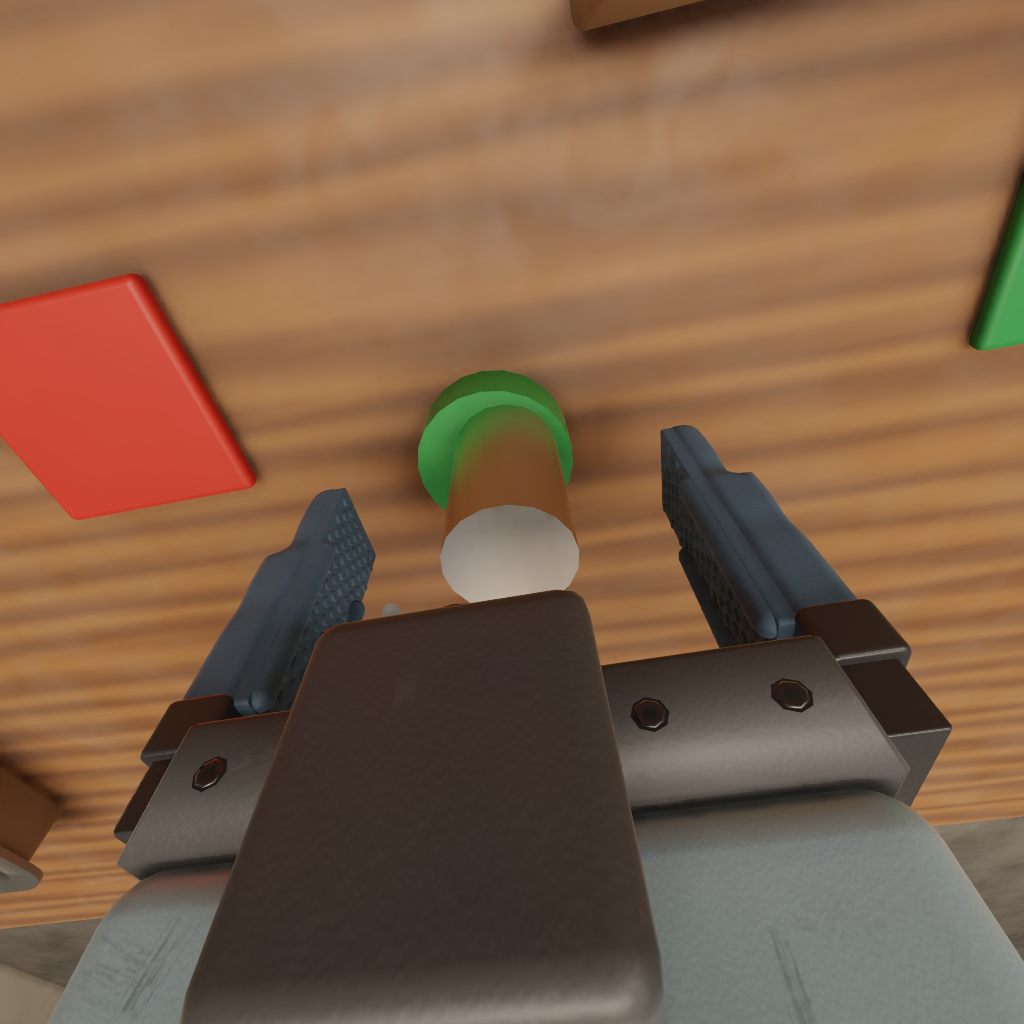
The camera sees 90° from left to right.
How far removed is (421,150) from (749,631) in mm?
154

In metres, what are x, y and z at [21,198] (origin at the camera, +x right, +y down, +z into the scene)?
(-0.145, -0.093, 0.150)

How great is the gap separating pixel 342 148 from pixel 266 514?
0.457 feet

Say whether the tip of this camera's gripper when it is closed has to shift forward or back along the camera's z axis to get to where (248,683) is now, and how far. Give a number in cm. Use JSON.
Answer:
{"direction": "back", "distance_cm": 6.2}

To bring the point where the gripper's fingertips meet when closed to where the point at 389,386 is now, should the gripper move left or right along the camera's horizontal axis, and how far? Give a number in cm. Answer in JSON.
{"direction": "left", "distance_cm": 4.4}

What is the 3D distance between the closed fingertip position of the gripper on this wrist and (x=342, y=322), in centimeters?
8.3

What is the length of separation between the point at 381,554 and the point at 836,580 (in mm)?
184

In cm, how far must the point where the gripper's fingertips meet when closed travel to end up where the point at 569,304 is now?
7.0

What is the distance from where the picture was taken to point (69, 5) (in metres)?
0.127

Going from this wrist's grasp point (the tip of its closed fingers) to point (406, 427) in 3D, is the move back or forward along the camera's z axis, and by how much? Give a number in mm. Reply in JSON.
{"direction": "forward", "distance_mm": 37}

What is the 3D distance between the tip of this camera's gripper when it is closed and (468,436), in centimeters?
2.3

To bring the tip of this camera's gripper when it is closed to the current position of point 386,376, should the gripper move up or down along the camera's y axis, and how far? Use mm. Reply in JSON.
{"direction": "up", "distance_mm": 44}

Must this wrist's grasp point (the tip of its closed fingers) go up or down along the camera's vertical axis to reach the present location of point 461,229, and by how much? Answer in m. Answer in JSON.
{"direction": "up", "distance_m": 0.083}

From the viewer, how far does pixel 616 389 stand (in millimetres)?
188

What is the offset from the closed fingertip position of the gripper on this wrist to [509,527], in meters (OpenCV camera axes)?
(0.001, 0.009, -0.034)

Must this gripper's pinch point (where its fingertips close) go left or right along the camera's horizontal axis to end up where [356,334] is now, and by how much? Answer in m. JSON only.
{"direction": "left", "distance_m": 0.052}

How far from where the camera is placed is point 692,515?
11.6 cm

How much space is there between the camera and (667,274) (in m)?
0.166

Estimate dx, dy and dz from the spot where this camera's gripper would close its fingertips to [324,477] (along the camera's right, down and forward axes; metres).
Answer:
(-0.075, -0.009, 0.049)

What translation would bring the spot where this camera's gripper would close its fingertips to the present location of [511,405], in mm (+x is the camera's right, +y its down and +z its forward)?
(1, -31, 11)
